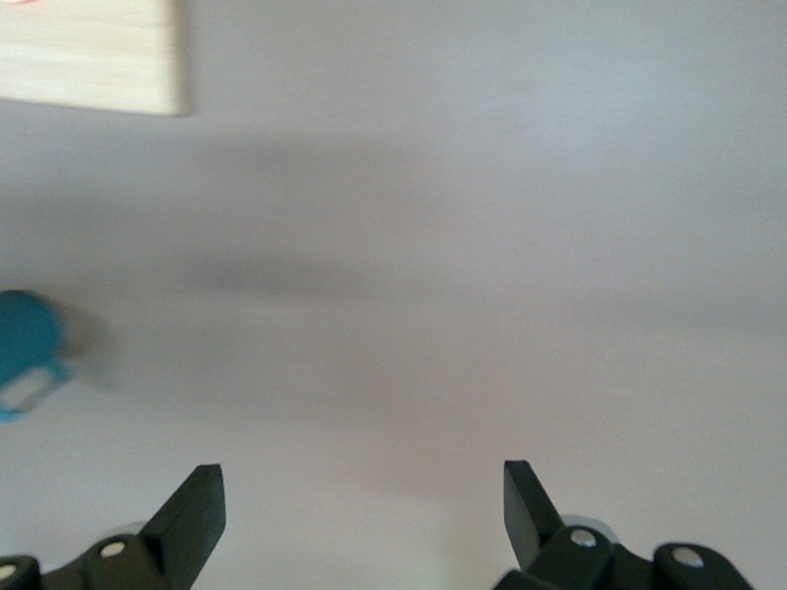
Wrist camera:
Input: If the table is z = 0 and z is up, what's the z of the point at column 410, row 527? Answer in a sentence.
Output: It's 0.0 centimetres up.
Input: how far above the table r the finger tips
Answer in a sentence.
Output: The tips are 28.0 centimetres up.
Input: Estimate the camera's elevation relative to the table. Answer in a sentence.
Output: The camera is at 41.3 centimetres.
